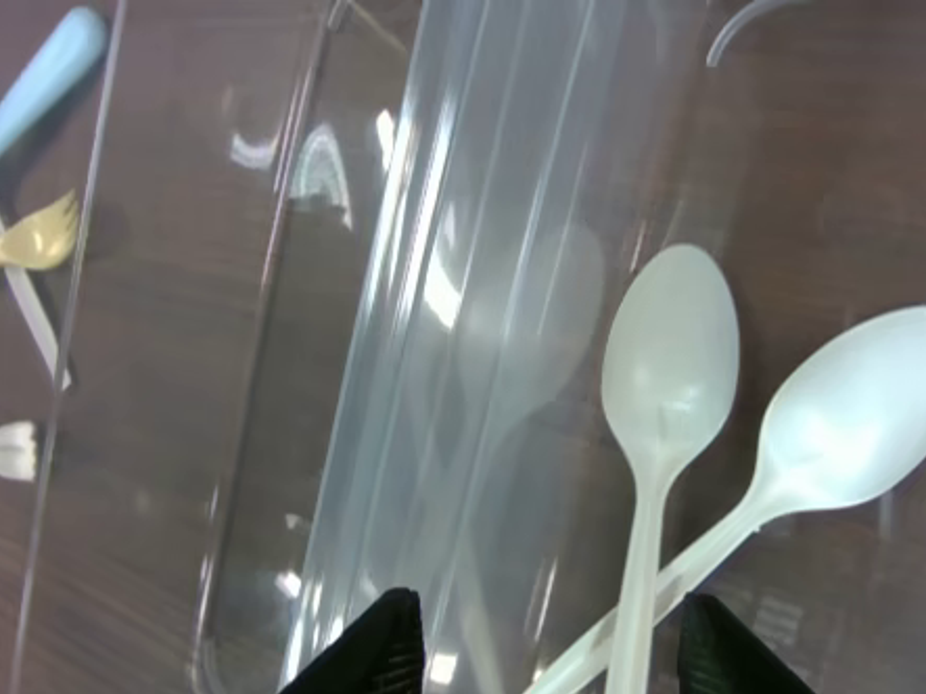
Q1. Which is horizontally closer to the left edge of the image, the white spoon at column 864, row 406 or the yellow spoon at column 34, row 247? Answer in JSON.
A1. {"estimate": "the yellow spoon"}

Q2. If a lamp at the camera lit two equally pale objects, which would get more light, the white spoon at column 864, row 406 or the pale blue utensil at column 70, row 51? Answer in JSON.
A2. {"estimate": "the white spoon"}

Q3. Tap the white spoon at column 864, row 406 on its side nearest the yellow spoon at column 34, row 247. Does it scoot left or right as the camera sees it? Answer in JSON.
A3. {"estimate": "right"}

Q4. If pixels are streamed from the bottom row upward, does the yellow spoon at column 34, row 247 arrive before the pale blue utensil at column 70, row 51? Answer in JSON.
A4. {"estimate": "yes"}

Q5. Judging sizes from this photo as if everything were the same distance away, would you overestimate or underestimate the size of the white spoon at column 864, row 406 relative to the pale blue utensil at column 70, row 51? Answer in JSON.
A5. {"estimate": "overestimate"}

